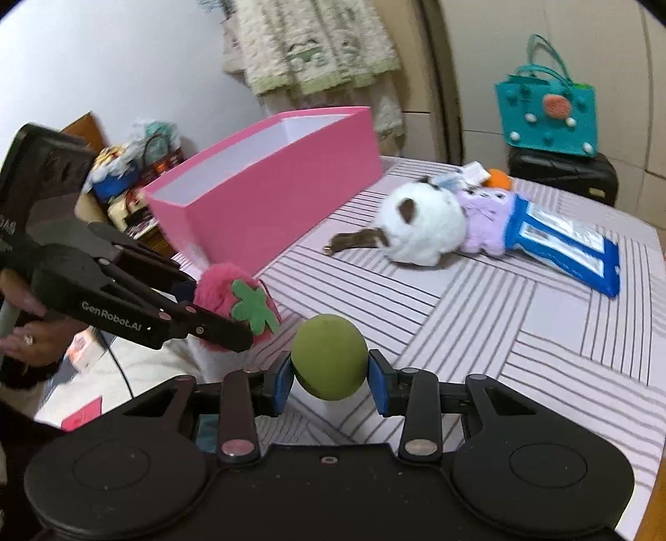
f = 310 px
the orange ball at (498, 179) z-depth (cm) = 29.4
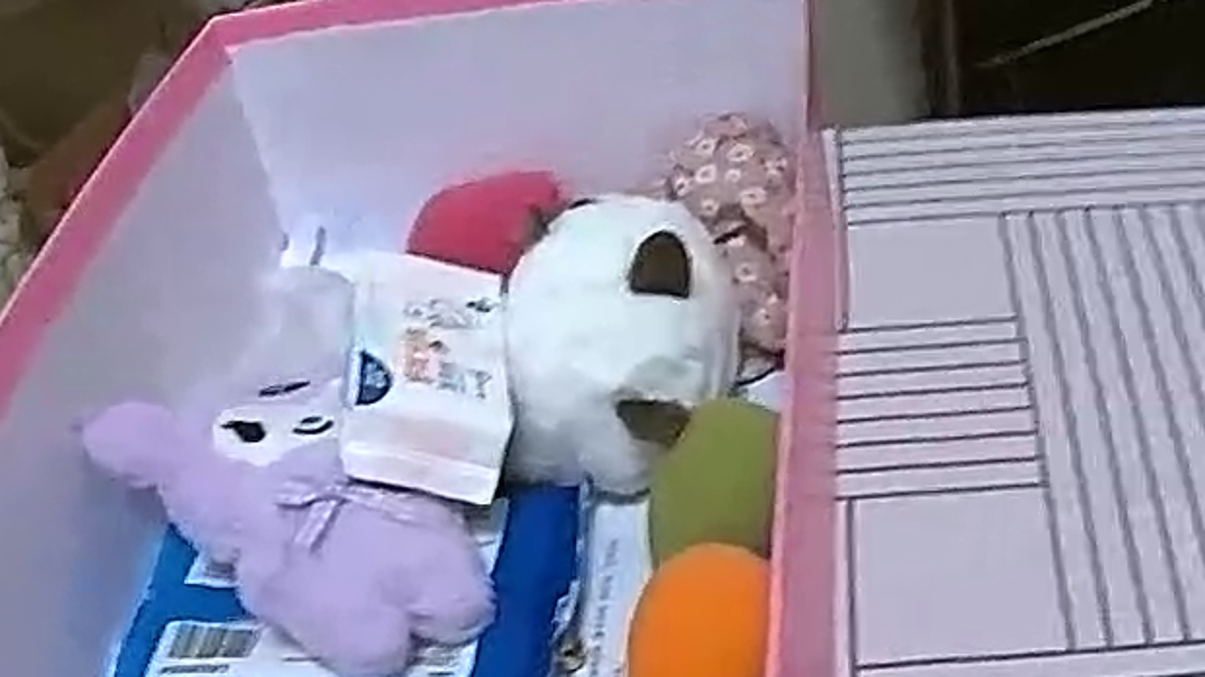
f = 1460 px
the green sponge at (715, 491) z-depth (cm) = 37.4
